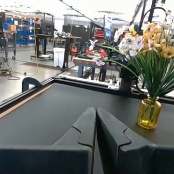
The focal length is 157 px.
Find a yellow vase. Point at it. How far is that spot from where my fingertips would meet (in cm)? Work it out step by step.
Where the fingertips would meet: pixel (96, 115), depth ≈ 11.0 cm
Yellow vase: pixel (149, 112), depth ≈ 47.2 cm
Ahead = object depth − fingertip depth = 47.2 − 11.0 = 36.2 cm
Right of the fingertips ≈ 19.2 cm
Down from the fingertips ≈ 5.4 cm
Distance = √(ahead² + right² + down²) = √(36.2² + 19.2² + 5.4²) = 41.3 cm
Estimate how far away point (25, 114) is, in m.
0.49
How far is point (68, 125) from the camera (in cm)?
45.5
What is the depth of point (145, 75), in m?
0.44
